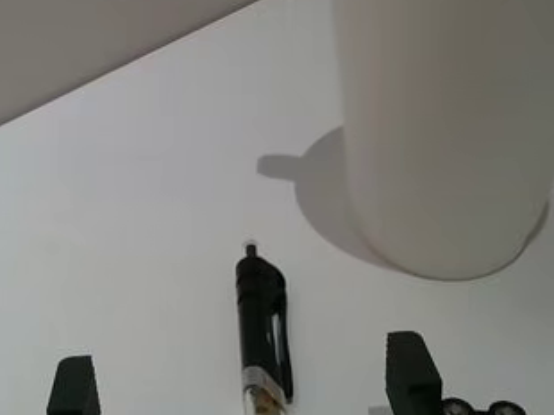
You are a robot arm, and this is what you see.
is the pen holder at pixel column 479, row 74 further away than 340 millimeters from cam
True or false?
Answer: False.
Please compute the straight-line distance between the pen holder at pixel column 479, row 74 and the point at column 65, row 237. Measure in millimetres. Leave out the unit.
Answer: 161
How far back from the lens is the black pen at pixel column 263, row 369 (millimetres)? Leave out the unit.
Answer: 202
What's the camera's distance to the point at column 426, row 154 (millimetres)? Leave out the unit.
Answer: 205
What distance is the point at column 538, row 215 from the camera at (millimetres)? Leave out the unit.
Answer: 247
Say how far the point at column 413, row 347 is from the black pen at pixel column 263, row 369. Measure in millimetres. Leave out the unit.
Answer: 45
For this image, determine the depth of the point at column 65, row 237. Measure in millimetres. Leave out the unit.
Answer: 262
